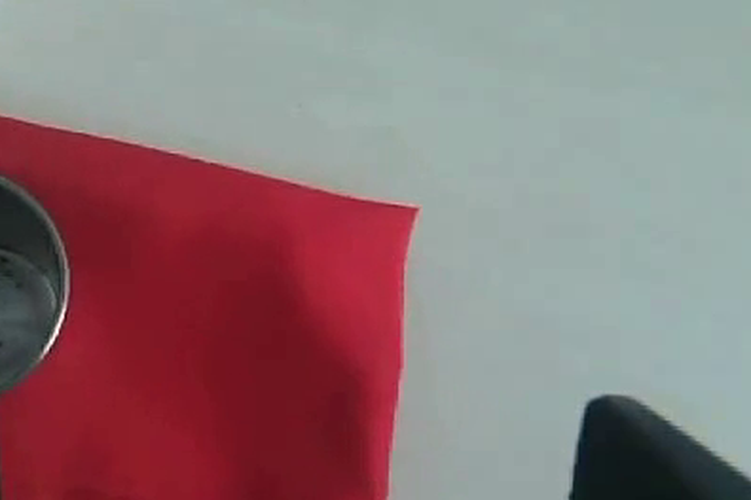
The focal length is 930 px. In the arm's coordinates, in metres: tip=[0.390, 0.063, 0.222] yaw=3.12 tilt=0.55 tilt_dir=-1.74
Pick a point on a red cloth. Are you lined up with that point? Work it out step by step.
Red cloth: pixel (196, 442)
Where the gripper would land: (215, 404)
Gap right in the picture ~ -0.007 m
Gap up in the picture ~ -0.014 m
Picture right, in the arm's axes = (cos(yaw), sin(yaw)) = (cos(3.12), sin(3.12)) = (-1.000, 0.022)
Picture up, in the arm's axes = (-sin(yaw), cos(yaw)) = (-0.022, -1.000)
Move = gap right * picture right + gap up * picture up = -0.007 * (-1.000, 0.022) + (-0.014) * (-0.022, -1.000) = (0.007, 0.014) m
Goal = tip + move = (0.390, 0.063) + (0.007, 0.014) = (0.397, 0.077) m
Distance to move = sqrt(0.007**2 + 0.014**2) = 0.016 m
Lined up (within 0.02 m)? 0.016 < 0.02, so yes
